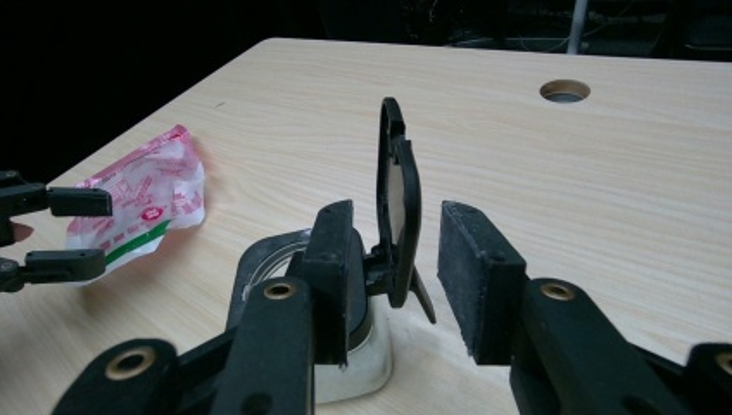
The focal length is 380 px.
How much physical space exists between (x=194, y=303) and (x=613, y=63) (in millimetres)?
501

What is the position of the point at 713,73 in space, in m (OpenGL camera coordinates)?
(0.350, 0.134, -0.375)

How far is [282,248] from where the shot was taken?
0.716 feet

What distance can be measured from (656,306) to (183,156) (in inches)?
17.50

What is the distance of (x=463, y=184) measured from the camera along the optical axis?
337 millimetres

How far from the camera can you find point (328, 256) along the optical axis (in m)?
0.08

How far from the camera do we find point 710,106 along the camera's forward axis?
343 mm

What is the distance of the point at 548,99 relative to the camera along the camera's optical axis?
408 mm

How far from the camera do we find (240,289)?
203 millimetres

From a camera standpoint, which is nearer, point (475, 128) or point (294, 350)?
point (294, 350)

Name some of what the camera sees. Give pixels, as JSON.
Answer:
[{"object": "lid", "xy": [397, 199]}]

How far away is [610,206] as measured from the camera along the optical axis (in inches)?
11.34

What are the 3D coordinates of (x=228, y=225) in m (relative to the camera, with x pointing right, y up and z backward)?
(-0.133, -0.018, -0.364)

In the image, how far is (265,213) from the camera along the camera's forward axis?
366 mm

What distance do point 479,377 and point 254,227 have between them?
23.2 cm

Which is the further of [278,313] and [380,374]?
[380,374]

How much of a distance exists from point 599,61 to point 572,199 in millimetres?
233

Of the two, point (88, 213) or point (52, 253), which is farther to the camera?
point (88, 213)
